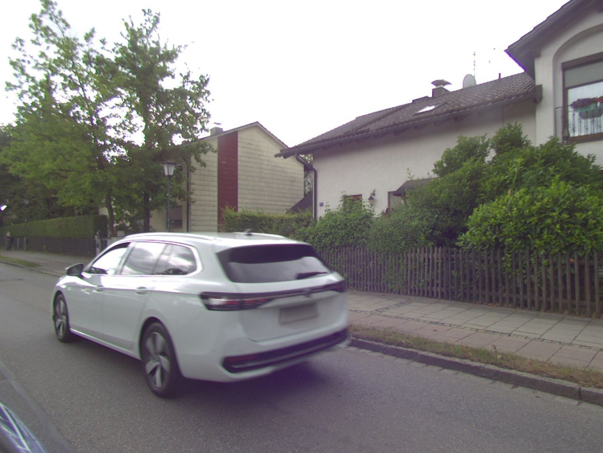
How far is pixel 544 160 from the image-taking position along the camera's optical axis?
24.2 feet

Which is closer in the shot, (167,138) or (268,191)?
(167,138)

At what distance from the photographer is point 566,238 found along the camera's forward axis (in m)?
6.21

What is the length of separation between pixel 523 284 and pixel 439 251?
1.62 m

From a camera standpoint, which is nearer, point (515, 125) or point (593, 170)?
point (593, 170)

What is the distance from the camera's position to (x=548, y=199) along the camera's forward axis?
21.4 feet

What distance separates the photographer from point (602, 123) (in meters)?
9.50

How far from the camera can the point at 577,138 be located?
32.0ft

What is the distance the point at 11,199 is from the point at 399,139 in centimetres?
4319

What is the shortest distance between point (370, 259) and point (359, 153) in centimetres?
1203

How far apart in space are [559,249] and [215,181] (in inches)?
844

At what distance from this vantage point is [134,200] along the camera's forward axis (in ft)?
69.9

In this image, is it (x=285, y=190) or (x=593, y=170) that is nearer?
(x=593, y=170)

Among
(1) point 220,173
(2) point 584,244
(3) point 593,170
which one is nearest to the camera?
(2) point 584,244

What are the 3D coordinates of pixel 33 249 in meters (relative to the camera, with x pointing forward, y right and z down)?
(32.11, -20.70, 1.74)

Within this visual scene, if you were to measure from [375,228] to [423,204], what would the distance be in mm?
1241

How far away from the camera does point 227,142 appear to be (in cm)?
2580

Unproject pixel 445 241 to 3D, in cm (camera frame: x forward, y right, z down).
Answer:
(840, 311, 32)

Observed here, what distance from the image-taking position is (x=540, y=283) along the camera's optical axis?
6404mm

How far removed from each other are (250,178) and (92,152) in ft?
32.1

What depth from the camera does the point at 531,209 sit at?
6524 millimetres

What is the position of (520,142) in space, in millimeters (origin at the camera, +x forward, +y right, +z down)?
(8386, 4804, -1782)

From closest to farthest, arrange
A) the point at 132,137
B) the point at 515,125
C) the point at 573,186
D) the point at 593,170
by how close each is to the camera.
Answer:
the point at 573,186 → the point at 593,170 → the point at 515,125 → the point at 132,137
